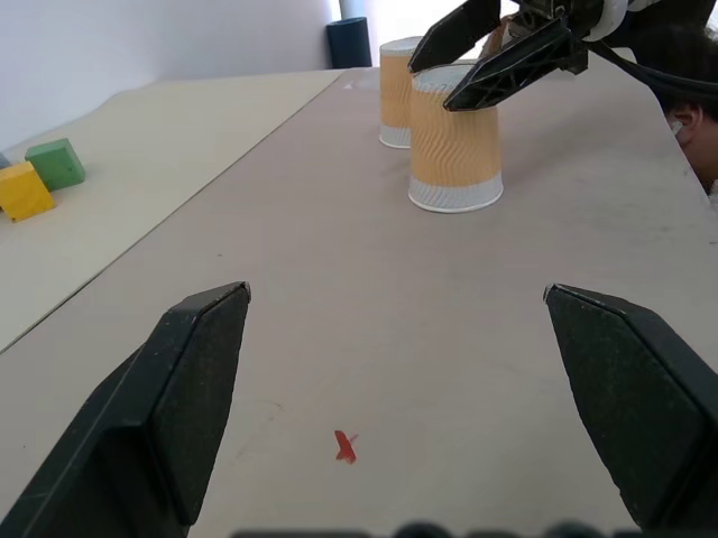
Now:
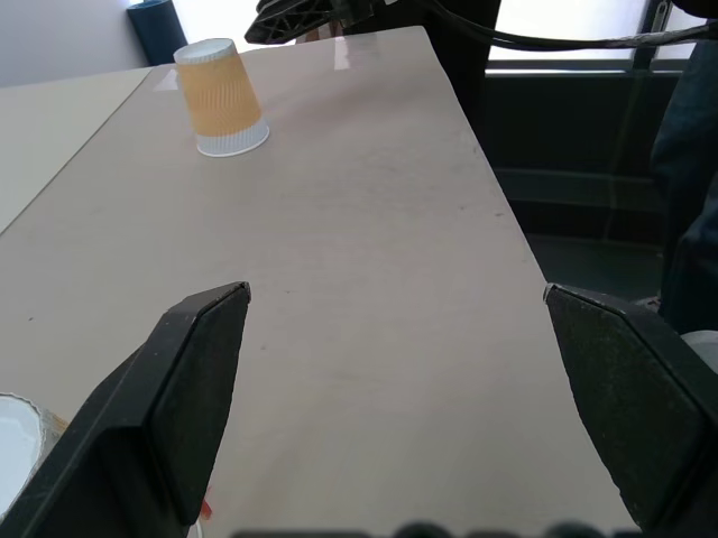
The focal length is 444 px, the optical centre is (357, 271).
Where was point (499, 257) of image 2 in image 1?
[712, 285]
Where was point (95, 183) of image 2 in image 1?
[285, 156]
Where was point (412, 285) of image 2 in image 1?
hidden
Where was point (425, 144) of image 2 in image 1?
[623, 160]
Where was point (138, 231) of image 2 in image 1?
[318, 200]
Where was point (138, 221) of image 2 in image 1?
[319, 191]
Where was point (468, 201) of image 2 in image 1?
[673, 222]
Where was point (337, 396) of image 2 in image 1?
[500, 383]
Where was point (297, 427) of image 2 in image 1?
[454, 403]
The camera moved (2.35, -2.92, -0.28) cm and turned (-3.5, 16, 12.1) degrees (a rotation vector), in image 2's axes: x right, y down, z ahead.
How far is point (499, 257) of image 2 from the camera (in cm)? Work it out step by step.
Same point in image 1: (712, 285)
Lens distortion: too large to triangulate
Depth ≈ 25.3 cm
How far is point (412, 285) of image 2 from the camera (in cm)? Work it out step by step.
Same point in image 1: hidden, so can't triangulate
Depth ≈ 24.6 cm
